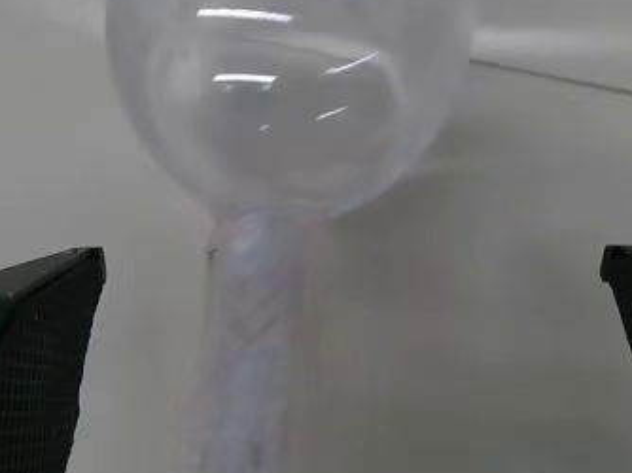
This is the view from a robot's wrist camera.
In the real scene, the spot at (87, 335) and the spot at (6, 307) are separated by twenty-three millimetres, point to point.
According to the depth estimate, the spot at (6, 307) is seventy-three millimetres from the camera.
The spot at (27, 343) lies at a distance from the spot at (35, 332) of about two millimetres.
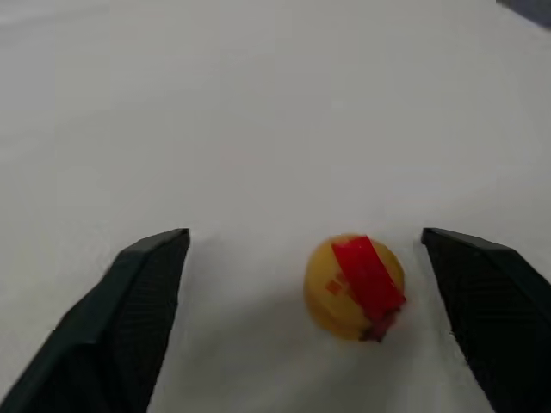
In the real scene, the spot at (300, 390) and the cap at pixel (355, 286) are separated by thirty millimetres, point to point.
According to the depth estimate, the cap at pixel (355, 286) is eighty-seven millimetres from the camera.
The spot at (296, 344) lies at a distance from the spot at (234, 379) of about nineteen millimetres.
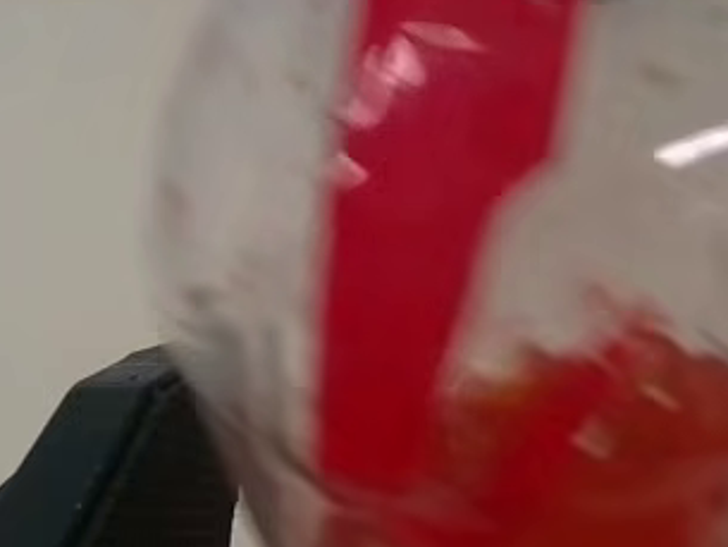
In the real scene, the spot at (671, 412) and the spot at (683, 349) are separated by nine millimetres, point to point.
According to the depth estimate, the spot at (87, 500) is sixty-nine millimetres from the camera.
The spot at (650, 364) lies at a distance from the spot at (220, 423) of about fifty millimetres.
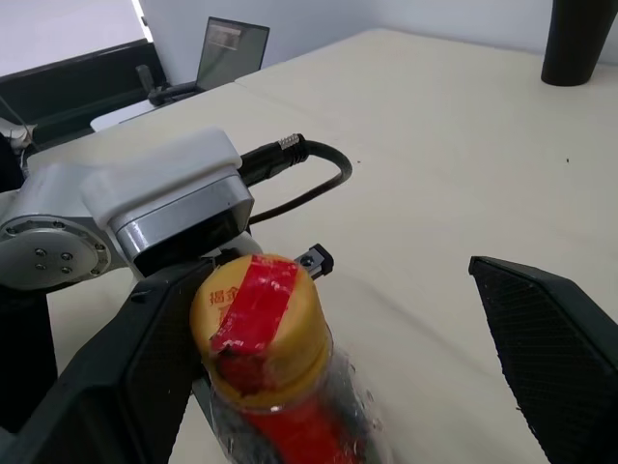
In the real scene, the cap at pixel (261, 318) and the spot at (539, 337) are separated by fifty-six millimetres, point to point.
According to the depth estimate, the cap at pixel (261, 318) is eighty-one millimetres from the camera.
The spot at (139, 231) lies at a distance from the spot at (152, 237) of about four millimetres.
